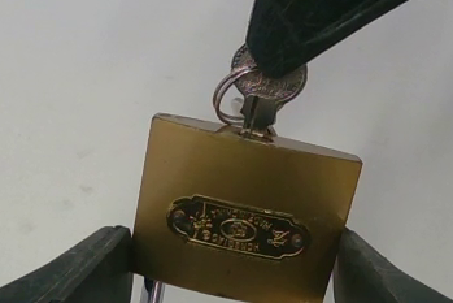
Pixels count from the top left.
[request] How wide does the hand have to open to take the brass padlock at (x=240, y=215)?
[reply] approx. 5.3 cm
